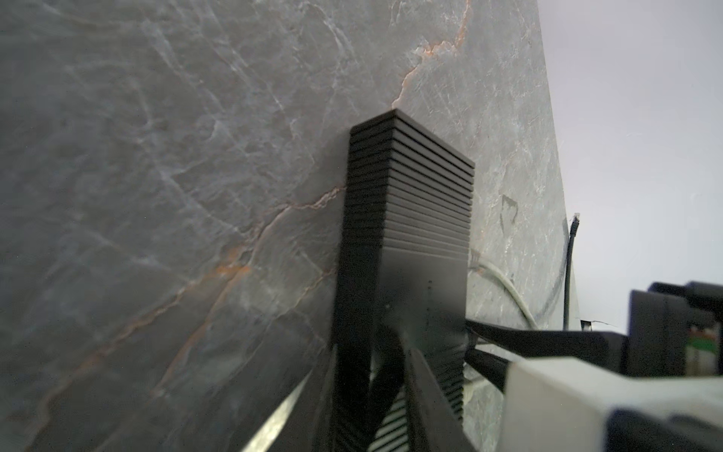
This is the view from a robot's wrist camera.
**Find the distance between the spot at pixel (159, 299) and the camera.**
Close to 70 mm.

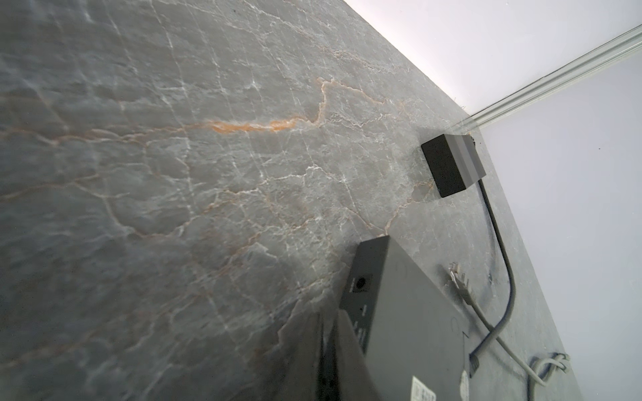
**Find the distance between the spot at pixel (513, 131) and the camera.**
Close to 617 mm.

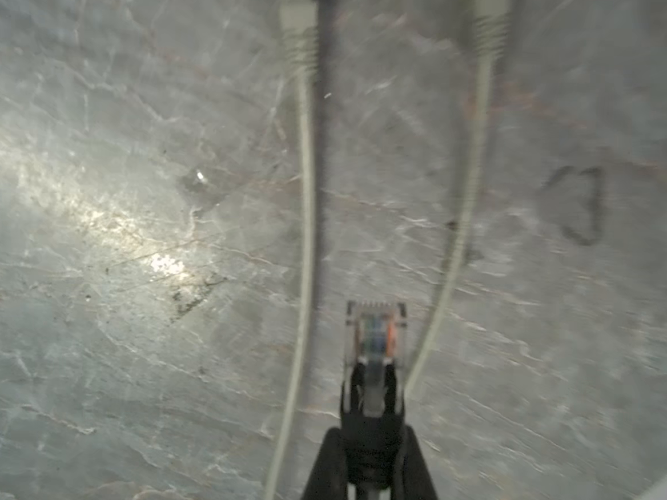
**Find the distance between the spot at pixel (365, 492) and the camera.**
Close to 90 mm.

